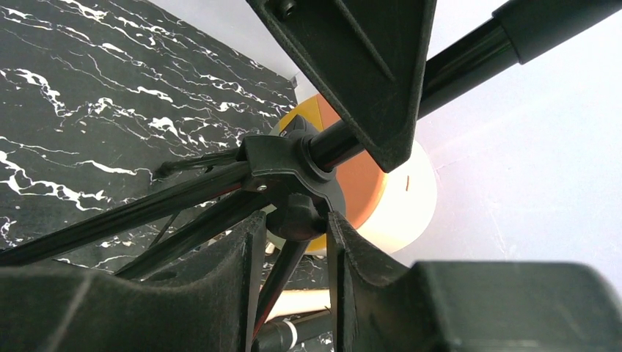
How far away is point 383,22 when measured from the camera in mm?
109

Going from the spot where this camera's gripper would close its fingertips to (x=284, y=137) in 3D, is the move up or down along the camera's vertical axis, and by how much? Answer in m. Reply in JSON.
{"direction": "up", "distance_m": 0.038}

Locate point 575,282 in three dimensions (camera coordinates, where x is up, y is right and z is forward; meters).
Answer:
(-0.011, 0.028, 0.033)

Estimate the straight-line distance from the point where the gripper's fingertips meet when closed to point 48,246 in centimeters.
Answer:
12.1

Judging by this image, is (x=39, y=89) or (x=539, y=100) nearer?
(x=39, y=89)

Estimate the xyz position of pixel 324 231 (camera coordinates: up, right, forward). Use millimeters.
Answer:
(-24, 6, 149)

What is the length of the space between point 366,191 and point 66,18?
17.85 inches

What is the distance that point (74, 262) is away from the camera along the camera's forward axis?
0.310m

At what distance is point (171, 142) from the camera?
1.502ft

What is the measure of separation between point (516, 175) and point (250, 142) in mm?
504

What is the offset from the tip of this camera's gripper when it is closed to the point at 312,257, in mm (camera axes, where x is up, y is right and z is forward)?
(-126, 9, 433)

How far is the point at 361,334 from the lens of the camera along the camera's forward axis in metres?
0.061

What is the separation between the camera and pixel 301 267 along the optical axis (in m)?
0.549

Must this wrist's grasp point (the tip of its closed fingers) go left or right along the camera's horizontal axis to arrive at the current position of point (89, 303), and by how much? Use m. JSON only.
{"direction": "left", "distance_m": 0.017}

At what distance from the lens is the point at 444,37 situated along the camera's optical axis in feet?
2.000

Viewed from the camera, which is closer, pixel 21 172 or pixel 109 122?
pixel 21 172

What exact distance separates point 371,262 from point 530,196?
20.31 inches

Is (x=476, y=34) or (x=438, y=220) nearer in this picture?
(x=476, y=34)

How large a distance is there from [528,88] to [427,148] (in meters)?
0.182

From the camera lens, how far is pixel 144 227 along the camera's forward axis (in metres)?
0.376

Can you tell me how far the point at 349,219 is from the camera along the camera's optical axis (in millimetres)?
382

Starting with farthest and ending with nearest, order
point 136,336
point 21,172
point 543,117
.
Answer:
point 543,117
point 21,172
point 136,336

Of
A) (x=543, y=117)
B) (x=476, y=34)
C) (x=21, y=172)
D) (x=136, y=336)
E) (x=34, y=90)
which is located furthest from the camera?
(x=543, y=117)

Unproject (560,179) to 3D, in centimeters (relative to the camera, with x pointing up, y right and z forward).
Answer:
(0.0, 36.9, 46.6)

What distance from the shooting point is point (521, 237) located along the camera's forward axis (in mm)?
484

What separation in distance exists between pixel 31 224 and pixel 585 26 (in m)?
0.416

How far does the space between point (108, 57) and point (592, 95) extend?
0.694 metres
